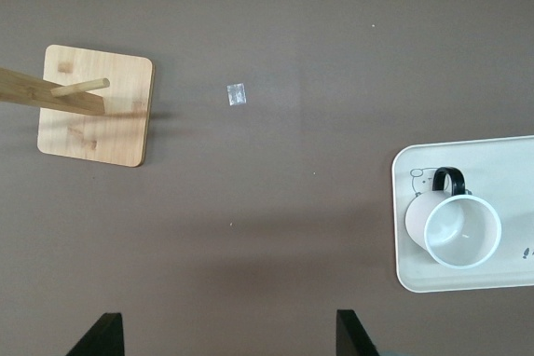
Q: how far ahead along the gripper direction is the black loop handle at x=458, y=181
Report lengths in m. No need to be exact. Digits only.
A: 0.30
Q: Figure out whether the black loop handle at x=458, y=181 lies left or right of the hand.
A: right
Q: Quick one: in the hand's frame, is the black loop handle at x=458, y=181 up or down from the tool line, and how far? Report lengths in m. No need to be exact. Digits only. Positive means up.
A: 0.04
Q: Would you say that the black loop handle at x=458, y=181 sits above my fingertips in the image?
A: yes
